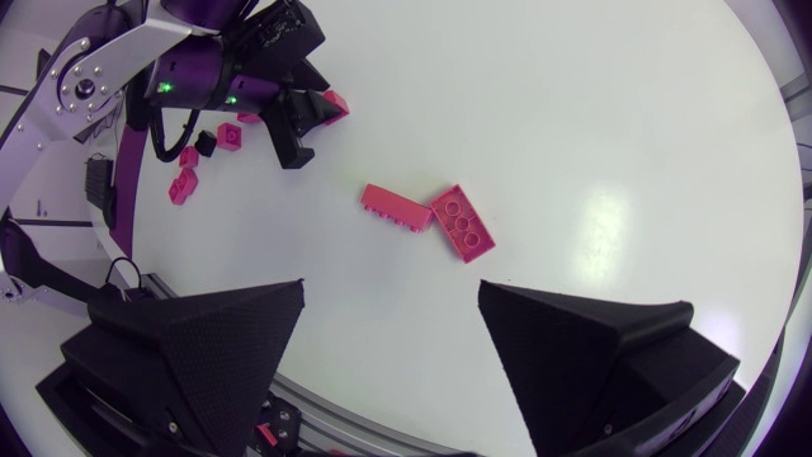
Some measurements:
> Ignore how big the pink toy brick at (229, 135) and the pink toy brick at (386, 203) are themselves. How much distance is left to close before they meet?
~21.3 cm
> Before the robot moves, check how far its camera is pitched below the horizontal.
~75 deg
